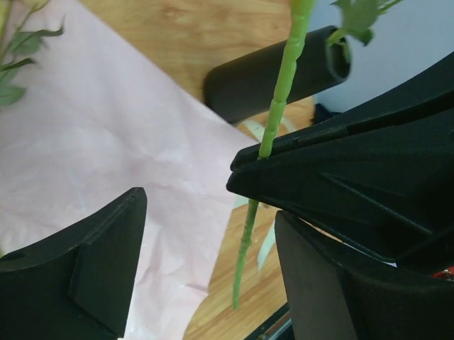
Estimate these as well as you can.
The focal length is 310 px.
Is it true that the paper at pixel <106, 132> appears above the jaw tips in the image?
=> yes
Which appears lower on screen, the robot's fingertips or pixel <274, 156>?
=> the robot's fingertips
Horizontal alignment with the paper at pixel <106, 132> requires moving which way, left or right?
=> left
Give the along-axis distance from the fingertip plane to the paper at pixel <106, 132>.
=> 20.7 centimeters
